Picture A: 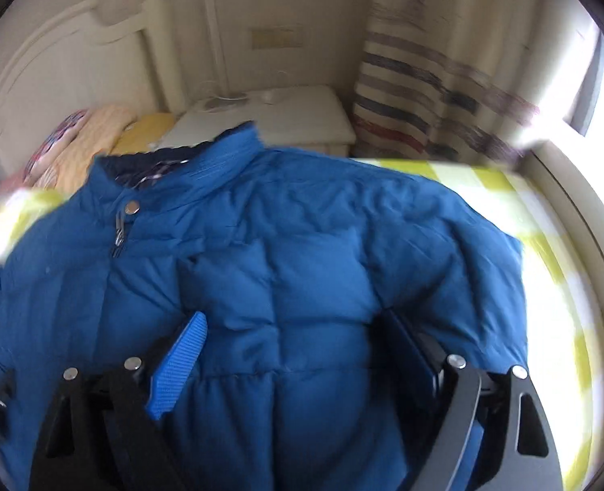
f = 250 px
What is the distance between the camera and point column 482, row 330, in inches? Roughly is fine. I'd estimate 3 inches.
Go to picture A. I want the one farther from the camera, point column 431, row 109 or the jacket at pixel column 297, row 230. Point column 431, row 109 is deeper.
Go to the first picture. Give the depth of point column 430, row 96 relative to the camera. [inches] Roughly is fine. 17 inches or so.
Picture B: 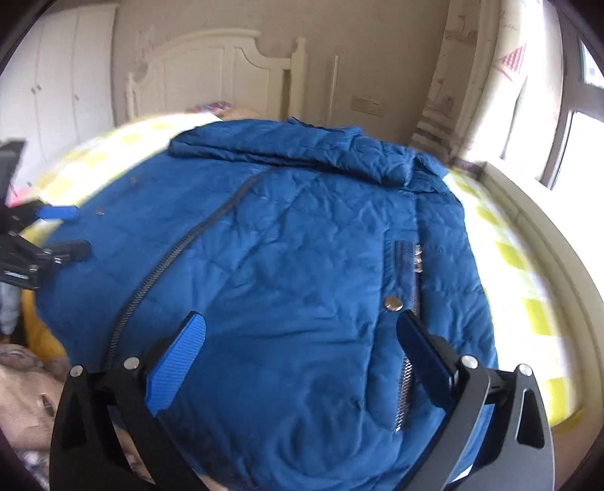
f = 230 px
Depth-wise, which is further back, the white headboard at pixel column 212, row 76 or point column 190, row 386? It's the white headboard at pixel column 212, row 76.
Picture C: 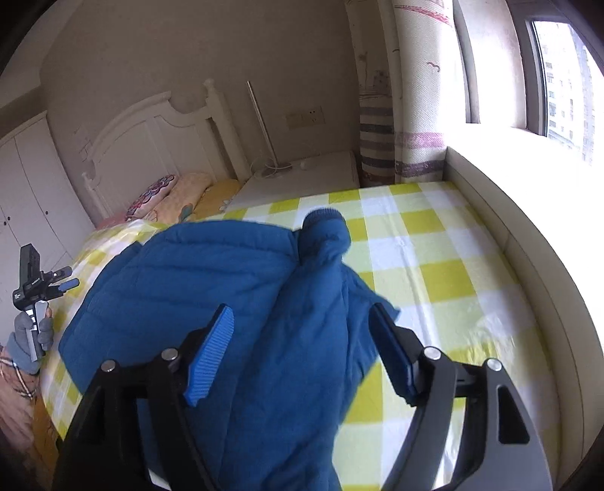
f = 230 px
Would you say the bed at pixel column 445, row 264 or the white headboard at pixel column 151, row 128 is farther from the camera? the white headboard
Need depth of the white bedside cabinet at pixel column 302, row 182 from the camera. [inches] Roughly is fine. Estimated at 36 inches.
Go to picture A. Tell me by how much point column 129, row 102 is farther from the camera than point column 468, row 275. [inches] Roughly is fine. Around 23 inches, I think.
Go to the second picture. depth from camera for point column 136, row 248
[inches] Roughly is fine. Maybe 6 inches.
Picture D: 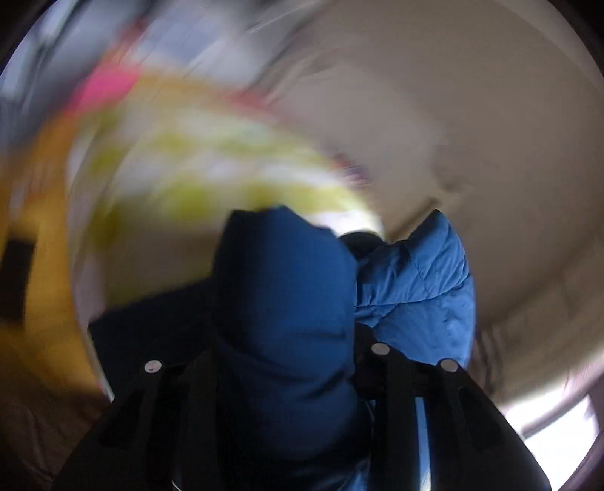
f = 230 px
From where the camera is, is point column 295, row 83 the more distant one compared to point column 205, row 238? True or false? true
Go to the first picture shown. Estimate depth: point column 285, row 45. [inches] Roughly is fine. 26 inches.
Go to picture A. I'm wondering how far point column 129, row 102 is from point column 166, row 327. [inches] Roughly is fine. It comes to 41 inches.
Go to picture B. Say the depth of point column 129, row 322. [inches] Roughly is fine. The camera is 5 inches from point column 129, row 322.
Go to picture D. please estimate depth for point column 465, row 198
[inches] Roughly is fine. I'd say 41 inches.
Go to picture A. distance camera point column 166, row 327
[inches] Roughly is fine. About 4 inches.
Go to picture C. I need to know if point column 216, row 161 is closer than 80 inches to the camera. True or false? true
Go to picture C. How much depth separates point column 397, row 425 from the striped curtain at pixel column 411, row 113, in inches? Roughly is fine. The striped curtain at pixel column 411, row 113 is farther by 8 inches.
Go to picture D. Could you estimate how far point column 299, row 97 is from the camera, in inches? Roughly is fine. 57 inches from the camera.
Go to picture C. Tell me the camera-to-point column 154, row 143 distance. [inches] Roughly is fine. The camera is 43 inches from point column 154, row 143.
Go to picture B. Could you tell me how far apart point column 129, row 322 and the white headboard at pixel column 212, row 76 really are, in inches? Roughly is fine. Just about 62 inches.
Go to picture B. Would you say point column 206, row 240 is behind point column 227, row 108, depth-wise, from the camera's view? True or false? false
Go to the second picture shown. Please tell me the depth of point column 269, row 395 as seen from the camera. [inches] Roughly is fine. 4 inches, roughly.
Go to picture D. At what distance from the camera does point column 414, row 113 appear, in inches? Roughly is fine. Point column 414, row 113 sits about 43 inches away.
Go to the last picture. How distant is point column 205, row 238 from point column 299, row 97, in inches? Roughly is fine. About 64 inches, straight-line.
